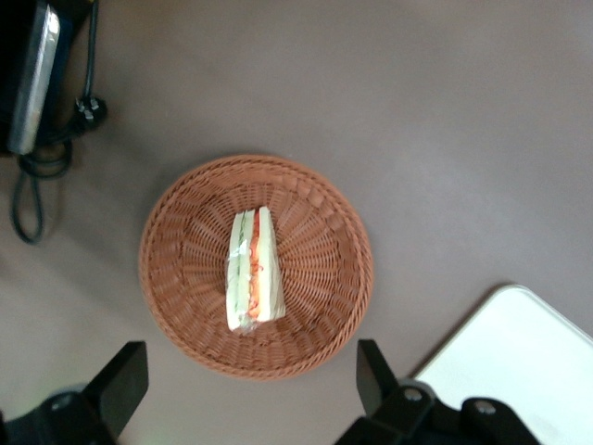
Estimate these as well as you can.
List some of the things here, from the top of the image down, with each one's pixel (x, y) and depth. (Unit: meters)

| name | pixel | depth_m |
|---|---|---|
| black electrical appliance | [36, 36] | 0.362 |
| brown wicker basket | [325, 256] | 0.482 |
| wrapped sandwich | [254, 294] | 0.390 |

